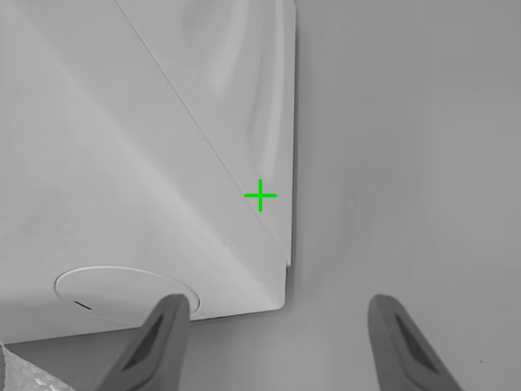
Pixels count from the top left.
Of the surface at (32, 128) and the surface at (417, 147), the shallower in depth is the surface at (32, 128).
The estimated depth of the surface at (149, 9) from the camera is 0.237 meters.
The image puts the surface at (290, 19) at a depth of 0.547 meters.
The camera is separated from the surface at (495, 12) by 0.470 meters.
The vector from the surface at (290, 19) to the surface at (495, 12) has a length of 0.218 meters.
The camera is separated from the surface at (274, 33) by 0.472 meters.
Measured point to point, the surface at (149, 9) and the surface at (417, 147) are 0.272 meters apart.
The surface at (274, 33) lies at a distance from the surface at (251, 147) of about 0.183 meters.
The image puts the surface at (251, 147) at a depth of 0.342 meters.
